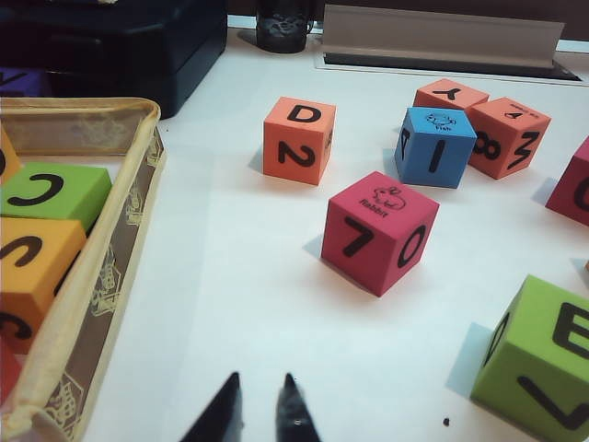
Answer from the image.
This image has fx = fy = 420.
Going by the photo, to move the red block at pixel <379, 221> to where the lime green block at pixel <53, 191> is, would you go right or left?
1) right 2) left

2) left

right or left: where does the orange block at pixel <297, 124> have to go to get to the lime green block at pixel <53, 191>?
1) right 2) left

2) left

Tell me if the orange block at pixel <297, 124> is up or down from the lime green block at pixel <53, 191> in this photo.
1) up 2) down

1) up

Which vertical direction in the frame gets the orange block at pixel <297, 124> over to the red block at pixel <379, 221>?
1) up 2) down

2) down

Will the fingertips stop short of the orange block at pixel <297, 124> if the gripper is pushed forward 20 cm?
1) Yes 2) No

1) Yes

